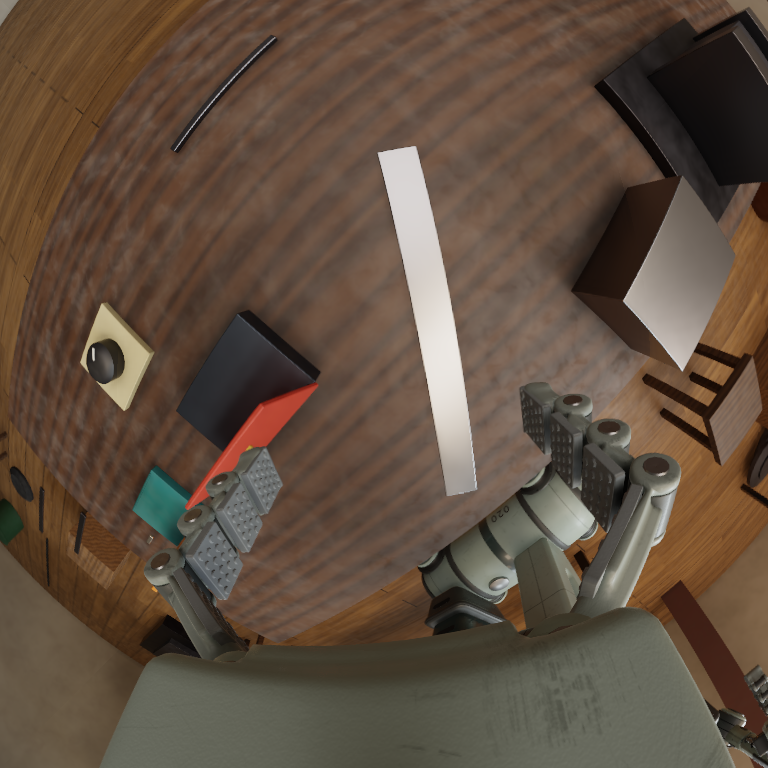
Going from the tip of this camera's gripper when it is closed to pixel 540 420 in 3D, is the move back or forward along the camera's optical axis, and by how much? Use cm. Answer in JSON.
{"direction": "back", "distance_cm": 2.8}

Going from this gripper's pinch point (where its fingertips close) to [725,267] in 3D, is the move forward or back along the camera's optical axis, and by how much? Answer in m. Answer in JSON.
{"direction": "forward", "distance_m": 0.120}

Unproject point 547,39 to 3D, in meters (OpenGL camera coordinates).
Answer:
(0.244, 0.513, -0.273)

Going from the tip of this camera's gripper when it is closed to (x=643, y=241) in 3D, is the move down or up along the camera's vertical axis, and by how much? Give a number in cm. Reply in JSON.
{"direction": "up", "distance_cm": 18.8}

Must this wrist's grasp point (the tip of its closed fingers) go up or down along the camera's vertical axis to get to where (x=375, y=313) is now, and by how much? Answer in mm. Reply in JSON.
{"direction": "up", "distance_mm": 113}

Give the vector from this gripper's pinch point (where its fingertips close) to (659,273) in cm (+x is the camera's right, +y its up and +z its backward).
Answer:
(30.5, 14.9, -13.2)

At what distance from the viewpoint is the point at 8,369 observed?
4.371ft

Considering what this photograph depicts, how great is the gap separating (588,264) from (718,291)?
0.648 ft

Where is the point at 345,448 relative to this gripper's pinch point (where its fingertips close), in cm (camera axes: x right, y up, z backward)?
(-6.0, -6.8, -33.6)

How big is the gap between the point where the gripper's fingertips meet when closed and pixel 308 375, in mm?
278

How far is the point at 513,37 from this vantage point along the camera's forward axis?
0.278 meters

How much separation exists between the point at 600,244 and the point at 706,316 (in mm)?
178

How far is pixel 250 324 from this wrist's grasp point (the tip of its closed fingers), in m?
0.307

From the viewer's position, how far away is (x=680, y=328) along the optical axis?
29.9cm

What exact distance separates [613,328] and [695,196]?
0.747ft

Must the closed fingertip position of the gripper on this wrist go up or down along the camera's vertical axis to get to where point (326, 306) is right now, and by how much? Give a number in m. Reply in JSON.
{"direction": "up", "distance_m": 0.123}

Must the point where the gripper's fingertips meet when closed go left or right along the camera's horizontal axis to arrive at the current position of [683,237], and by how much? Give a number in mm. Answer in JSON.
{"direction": "right", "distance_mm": 348}

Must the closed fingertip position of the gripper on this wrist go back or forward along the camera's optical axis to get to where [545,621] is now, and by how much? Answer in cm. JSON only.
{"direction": "back", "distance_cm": 10.4}

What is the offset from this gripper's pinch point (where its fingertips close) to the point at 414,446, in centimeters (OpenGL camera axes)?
(3.9, -6.5, -33.4)

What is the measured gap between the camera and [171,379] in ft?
1.479
